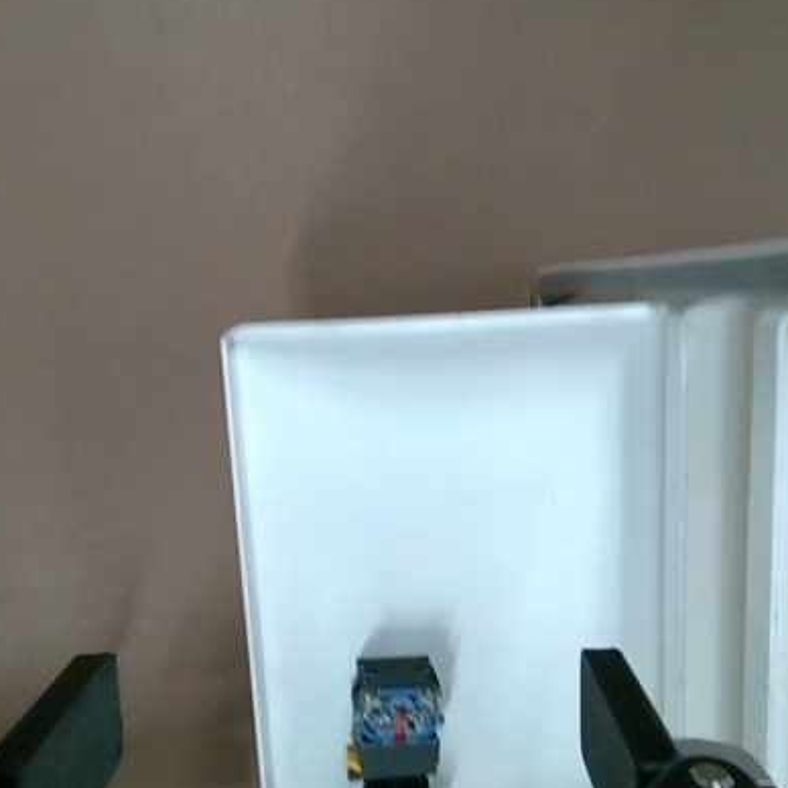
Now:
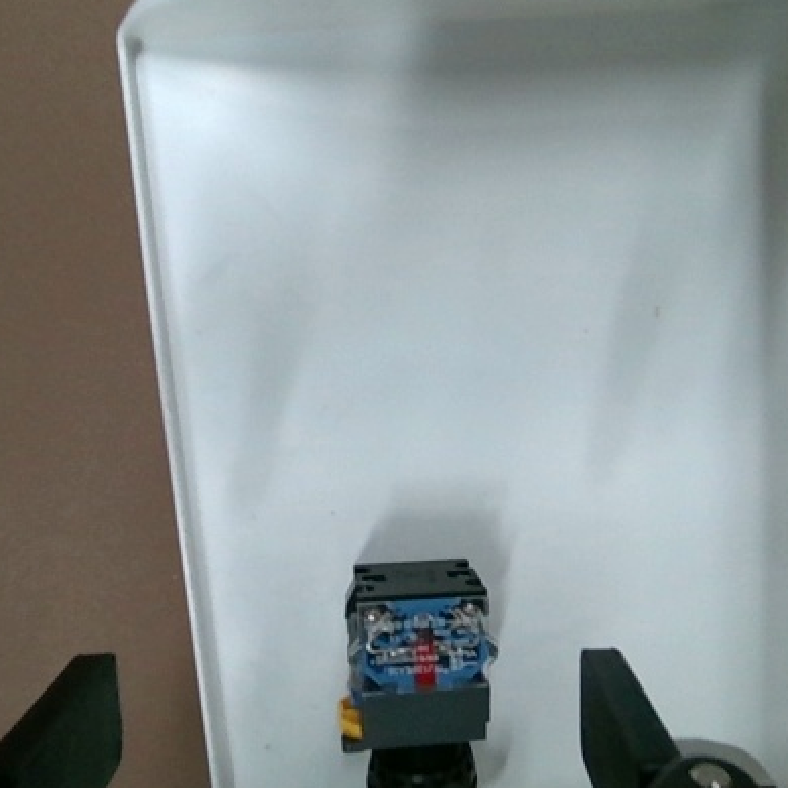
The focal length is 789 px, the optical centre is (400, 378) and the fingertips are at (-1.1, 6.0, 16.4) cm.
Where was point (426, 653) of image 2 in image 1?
[401, 721]
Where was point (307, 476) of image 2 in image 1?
[330, 600]
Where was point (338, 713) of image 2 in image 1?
[344, 754]
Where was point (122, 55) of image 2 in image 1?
[224, 348]
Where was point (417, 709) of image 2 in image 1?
[394, 755]
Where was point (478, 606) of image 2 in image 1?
[433, 691]
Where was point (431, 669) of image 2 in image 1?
[404, 731]
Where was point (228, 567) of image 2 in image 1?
[277, 658]
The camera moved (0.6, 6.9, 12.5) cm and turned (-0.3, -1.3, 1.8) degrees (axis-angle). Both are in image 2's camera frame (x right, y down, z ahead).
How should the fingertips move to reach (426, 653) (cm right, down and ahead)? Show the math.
Same point in image 1: (401, 721)
Lens distortion: small
With the camera's turn undone = (401, 721) rotated by (0.3, 1.3, -1.8) degrees = (430, 716)
Shift in y = 716 − 653 = 63 px
Pixels from centre = 716 − 378 = 338 px
Depth = (focal length × move down − pixels from centre × move ahead) / shift = (789 × 6.9 − 338 × 12.5) / 63 = (5444.1 − 4225) / 63 = 1219.1 / 63 = 19.4 cm
Right of the camera = (x − centre x) × depth / focal length = (426 − 400) × 19.4 / 789 = 0.6 cm
Down from the camera = (y − centre y) × depth / focal length = (653 − 378) × 19.4 / 789 = 6.8 cm
From the fingertips = (right, down, depth) − fingertips = (0.6, 6.8, 19.4) − (-1.1, 6.0, 16.4) = (1.7, 0.8, 3.0) cm
If I closed now, would that point be between the fingertips? no
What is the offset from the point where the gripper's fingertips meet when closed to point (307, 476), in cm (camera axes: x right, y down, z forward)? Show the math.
Same point in image 1: (330, 600)
Lens distortion: small
With the camera's turn undone = (330, 600) rotated by (0.3, 1.3, -1.8) degrees = (355, 597)
Shift in y = 597 − 476 = 121 px
Pixels from centre = 597 − 378 = 219 px
Depth = (focal length × move down − pixels from centre × move ahead) / shift = (789 × 6.9 − 219 × 12.5) / 121 = (5444.1 − 2737.5) / 121 = 2706.6 / 121 = 22.4 cm
Right of the camera = (x − centre x) × depth / focal length = (307 − 400) × 22.4 / 789 = -2.6 cm
Down from the camera = (y − centre y) × depth / focal length = (476 − 378) × 22.4 / 789 = 2.8 cm
From the fingertips = (right, down, depth) − fingertips = (-2.6, 2.8, 22.4) − (-1.1, 6.0, 16.4) = (-1.5, -3.2, 6.0) cm
If I closed now, would that point be between the fingertips? no
